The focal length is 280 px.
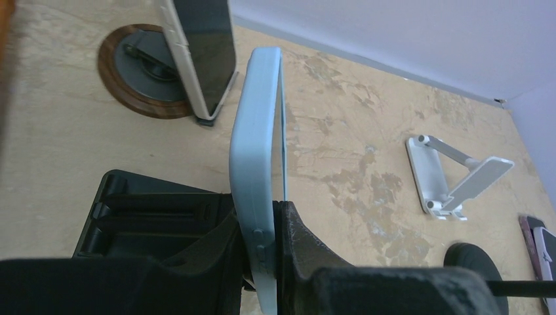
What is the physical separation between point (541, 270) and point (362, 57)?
44.9 cm

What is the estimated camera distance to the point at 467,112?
560 millimetres

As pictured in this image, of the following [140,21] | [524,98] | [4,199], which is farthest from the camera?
[524,98]

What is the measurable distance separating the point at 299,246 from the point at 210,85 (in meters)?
0.168

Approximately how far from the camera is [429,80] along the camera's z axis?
1.780ft

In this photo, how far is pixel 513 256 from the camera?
0.449 metres

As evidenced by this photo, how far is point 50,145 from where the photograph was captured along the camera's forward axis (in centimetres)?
18.9

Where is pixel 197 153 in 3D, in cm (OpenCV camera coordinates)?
(-7.3, -0.6, 24.0)

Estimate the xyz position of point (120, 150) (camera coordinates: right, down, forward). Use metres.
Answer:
(-0.121, -0.007, 0.210)

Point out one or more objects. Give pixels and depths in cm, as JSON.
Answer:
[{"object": "light blue case", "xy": [257, 151], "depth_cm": 7.9}, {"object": "round brown-rimmed stand", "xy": [131, 72], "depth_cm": 22.5}, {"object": "black phone stand", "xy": [151, 210], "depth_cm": 16.3}]

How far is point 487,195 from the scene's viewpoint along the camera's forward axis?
47.9cm

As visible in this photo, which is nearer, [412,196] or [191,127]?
[191,127]

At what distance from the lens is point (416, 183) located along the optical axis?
1.251 feet

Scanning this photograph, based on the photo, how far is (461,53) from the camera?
49.5 cm

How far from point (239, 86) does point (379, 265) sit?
238mm

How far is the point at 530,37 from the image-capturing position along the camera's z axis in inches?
18.69

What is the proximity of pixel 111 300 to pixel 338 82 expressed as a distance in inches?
14.72

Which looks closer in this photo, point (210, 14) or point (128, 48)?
point (210, 14)
